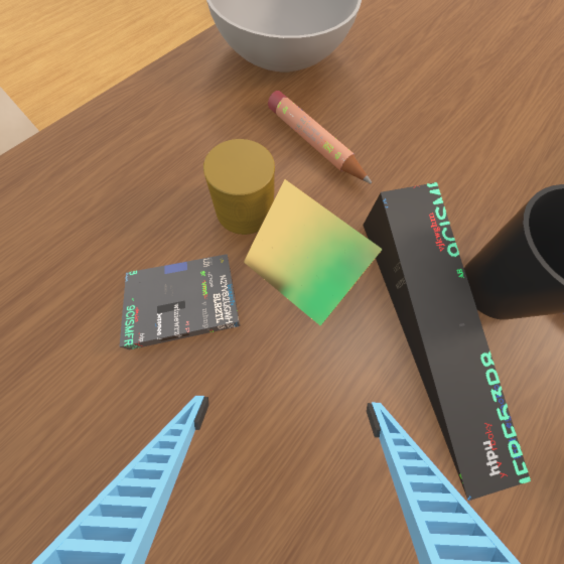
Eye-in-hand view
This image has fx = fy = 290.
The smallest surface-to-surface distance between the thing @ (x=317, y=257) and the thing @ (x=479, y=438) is 0.9 inches.
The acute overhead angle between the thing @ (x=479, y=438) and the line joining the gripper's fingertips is 75 degrees.
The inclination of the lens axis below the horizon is 69 degrees.
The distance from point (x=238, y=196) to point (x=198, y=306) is 3.2 inches.
